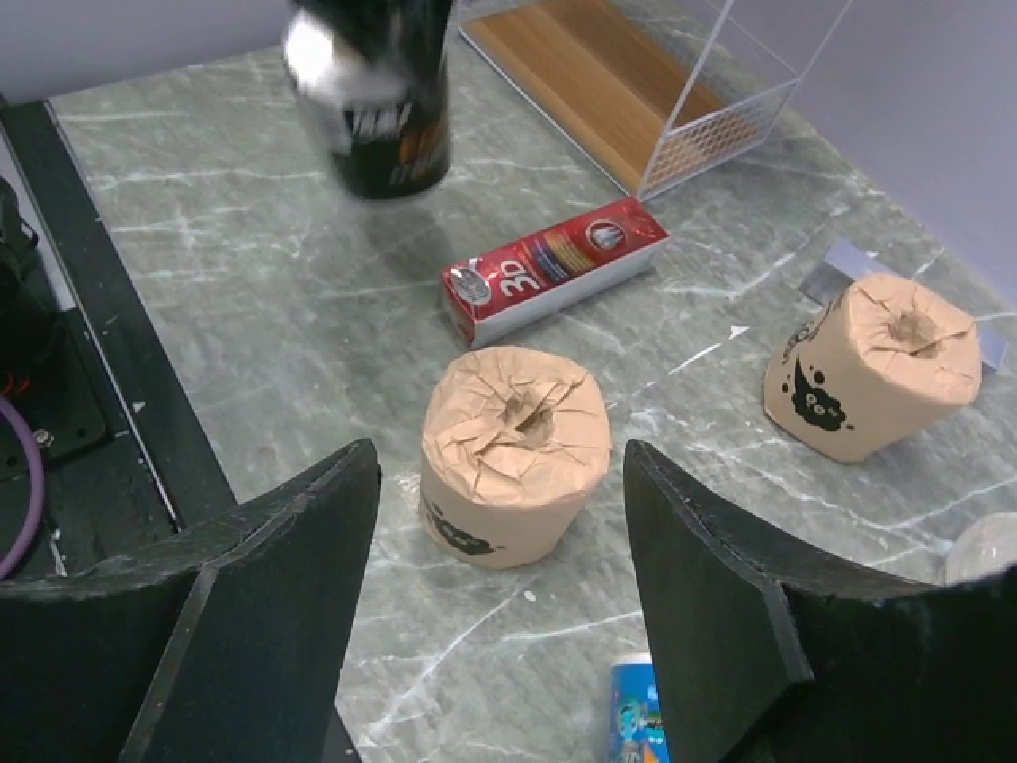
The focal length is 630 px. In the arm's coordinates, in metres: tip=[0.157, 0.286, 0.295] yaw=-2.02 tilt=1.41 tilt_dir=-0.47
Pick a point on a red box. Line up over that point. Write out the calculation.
Red box: pixel (502, 290)
Where the gripper would land: (456, 636)
Gap right in the image ≈ 0.019 m
Gap up in the image ≈ 0.246 m
Image right, in the arm's axes = (cos(yaw), sin(yaw)) = (cos(-2.02), sin(-2.02)) = (-0.434, -0.901)
Image up, in the arm's axes = (-sin(yaw), cos(yaw)) = (0.901, -0.434)
Move = gap right * image right + gap up * image up = 0.019 * (-0.434, -0.901) + 0.246 * (0.901, -0.434) = (0.213, -0.124) m
Target = tip + move = (0.157, 0.286) + (0.213, -0.124) = (0.370, 0.162) m
Length of the move = sqrt(0.213^2 + (-0.124)^2) = 0.246 m
Lined up before moving (within 0.02 m)? 0.246 >= 0.02, so no
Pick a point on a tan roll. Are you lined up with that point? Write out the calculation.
Tan roll: pixel (884, 364)
Where the gripper would land: (456, 636)
Gap right in the image ≈ 0.269 m
Gap up in the image ≈ 0.161 m
Image right, in the arm's axes = (cos(yaw), sin(yaw)) = (cos(-2.02), sin(-2.02)) = (-0.434, -0.901)
Image up, in the arm's axes = (-sin(yaw), cos(yaw)) = (0.901, -0.434)
Move = gap right * image right + gap up * image up = 0.269 * (-0.434, -0.901) + 0.161 * (0.901, -0.434) = (0.028, -0.312) m
Target = tip + move = (0.157, 0.286) + (0.028, -0.312) = (0.185, -0.026) m
Length of the move = sqrt(0.028^2 + (-0.312)^2) = 0.313 m
Lined up (within 0.02 m)? 0.313 >= 0.02, so no
